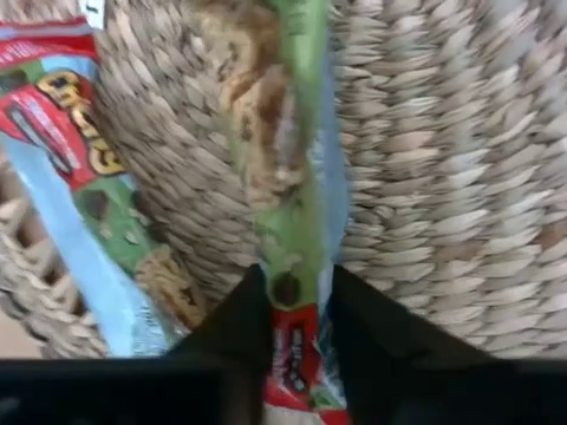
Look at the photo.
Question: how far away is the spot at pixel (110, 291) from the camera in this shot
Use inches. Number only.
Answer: 4.2

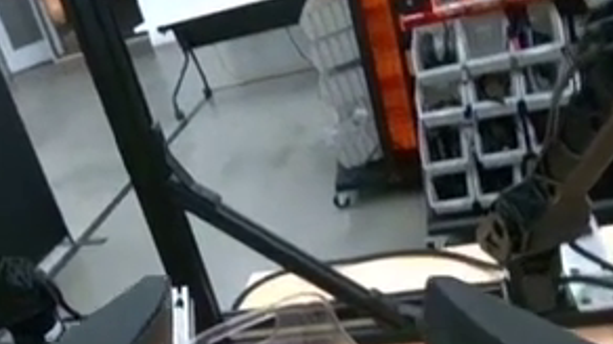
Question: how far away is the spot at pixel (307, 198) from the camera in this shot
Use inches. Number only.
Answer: 116.1

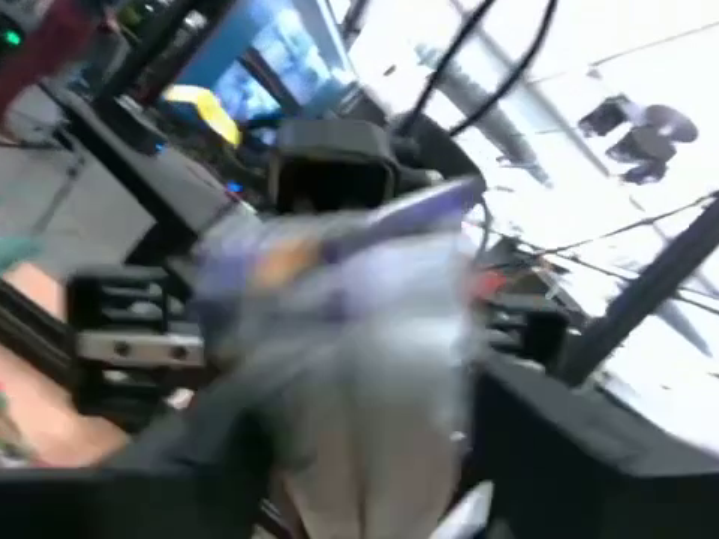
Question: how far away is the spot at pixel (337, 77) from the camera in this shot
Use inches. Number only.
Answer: 55.6

